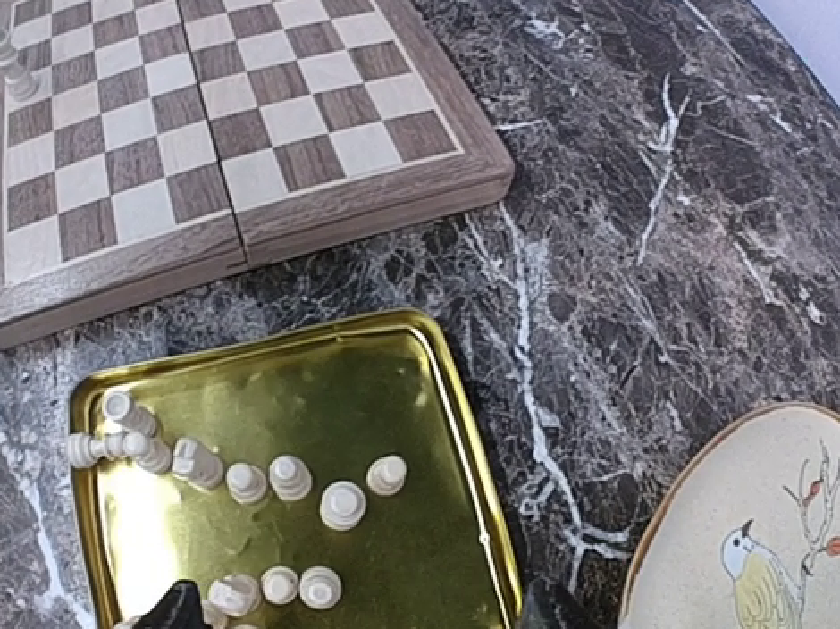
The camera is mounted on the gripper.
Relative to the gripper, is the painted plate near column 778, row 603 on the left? No
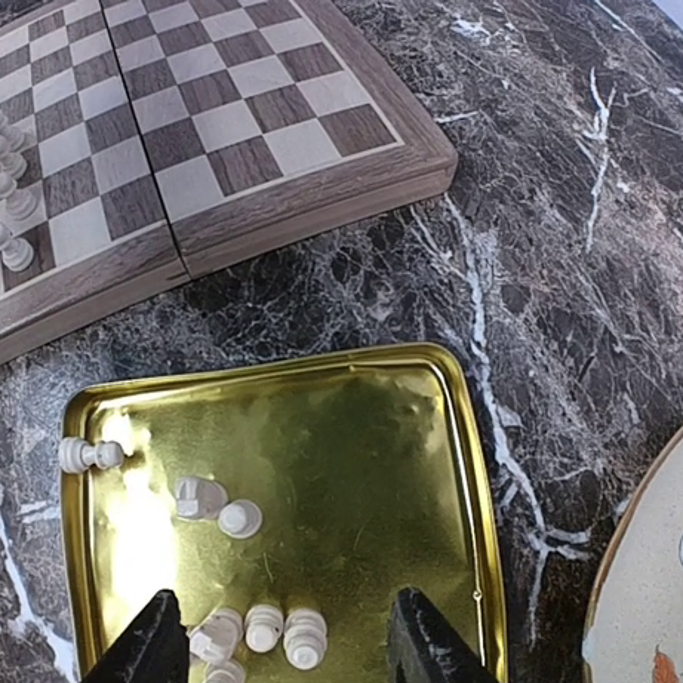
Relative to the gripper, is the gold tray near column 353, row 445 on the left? No
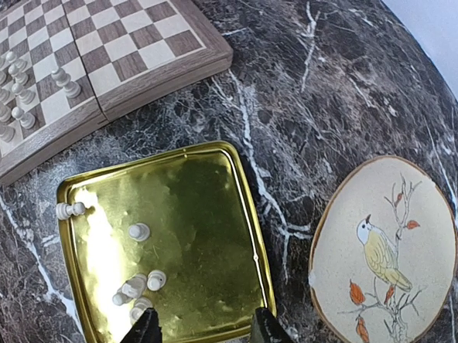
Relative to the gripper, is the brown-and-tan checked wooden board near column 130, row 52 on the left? Yes
